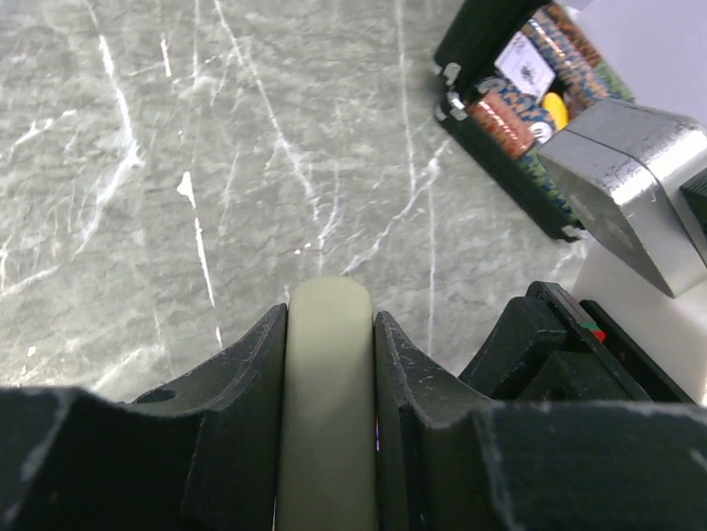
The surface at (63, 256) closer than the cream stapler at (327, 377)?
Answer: no
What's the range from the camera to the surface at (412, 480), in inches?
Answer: 2.5 in
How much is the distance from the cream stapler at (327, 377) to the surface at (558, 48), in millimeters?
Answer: 564 mm
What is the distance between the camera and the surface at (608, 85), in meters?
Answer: 0.548 m
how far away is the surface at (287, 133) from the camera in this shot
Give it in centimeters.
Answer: 35.4 cm
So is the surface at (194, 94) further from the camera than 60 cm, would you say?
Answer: no
